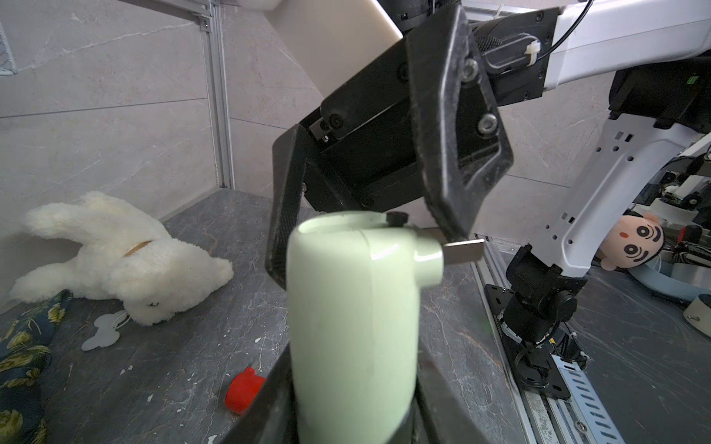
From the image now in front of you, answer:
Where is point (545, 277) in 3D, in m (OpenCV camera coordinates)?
(0.280, 0.091, 0.365)

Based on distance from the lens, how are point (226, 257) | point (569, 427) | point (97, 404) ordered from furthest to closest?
point (226, 257) > point (569, 427) > point (97, 404)

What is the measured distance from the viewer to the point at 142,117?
20.66 inches

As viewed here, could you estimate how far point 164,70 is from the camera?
1.826 feet

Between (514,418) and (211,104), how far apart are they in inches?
35.52

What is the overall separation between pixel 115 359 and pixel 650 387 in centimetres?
78.3

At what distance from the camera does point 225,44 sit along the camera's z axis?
26.01 inches

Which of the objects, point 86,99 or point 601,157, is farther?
point 86,99

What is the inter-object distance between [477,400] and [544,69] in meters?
0.380

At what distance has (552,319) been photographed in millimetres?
382

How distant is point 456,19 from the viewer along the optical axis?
0.081 m

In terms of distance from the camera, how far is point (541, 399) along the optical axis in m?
0.357

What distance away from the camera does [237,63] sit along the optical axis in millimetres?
676

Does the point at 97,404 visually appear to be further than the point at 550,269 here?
No

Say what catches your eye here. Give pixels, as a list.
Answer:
- metal plug blade (464, 252)

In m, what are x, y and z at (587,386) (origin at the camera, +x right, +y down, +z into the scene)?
(0.358, 0.253, 0.383)

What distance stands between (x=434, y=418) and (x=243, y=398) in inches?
11.40

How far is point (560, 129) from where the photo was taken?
1.997 ft
